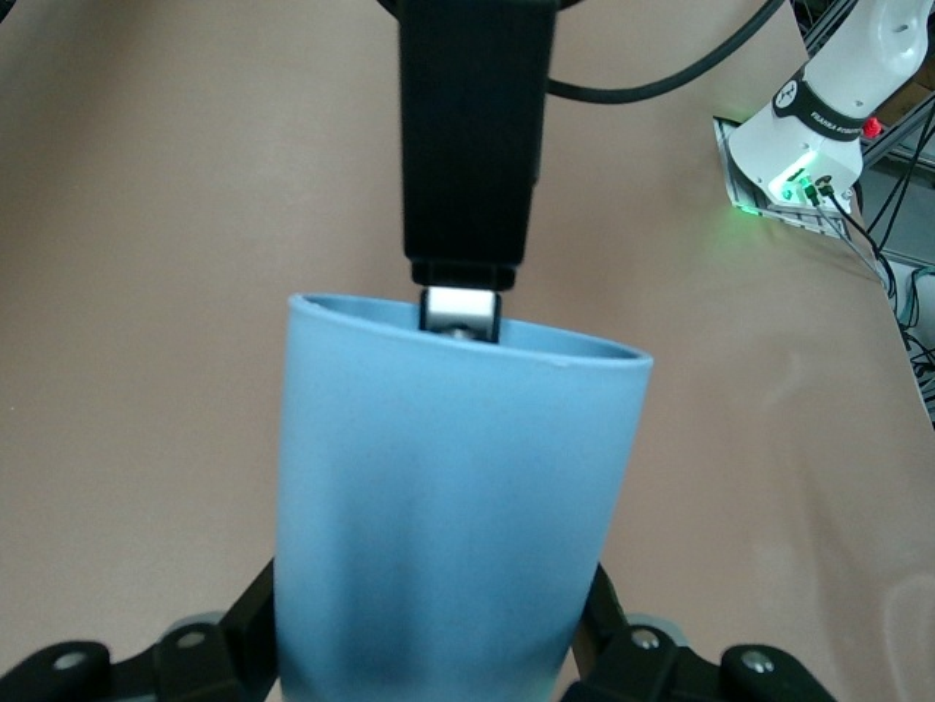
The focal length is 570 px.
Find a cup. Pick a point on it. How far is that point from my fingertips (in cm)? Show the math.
Where the fingertips would meet: at (436, 571), depth ≈ 16.4 cm
Cup: at (453, 467), depth ≈ 8.6 cm
Ahead = object depth - fingertip depth = 8.6 - 16.4 = -7.8 cm
Right of the fingertips ≈ 0.8 cm
Down from the fingertips ≈ -4.6 cm
Distance = √(ahead² + right² + down²) = √((-7.8)² + 0.8² + (-4.6)²) = 9.1 cm
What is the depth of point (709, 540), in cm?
57.8
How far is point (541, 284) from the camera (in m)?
0.66
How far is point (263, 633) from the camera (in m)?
0.13
